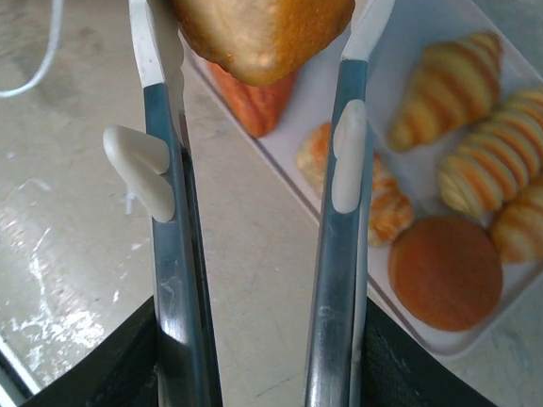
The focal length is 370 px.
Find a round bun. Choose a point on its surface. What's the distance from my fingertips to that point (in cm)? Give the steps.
Where the fingertips would meet: at (257, 308), depth ≈ 9.6 cm
Round bun: at (445, 269), depth ≈ 29.1 cm
Forward = object depth − fingertip depth = 29.1 − 9.6 = 19.5 cm
Right of the fingertips ≈ 15.2 cm
Down from the fingertips ≈ 3.7 cm
Total distance = √(forward² + right² + down²) = √(19.5² + 15.2² + 3.7²) = 25.0 cm
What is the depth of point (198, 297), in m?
0.08
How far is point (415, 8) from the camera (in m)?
0.37
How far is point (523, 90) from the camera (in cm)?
34.1
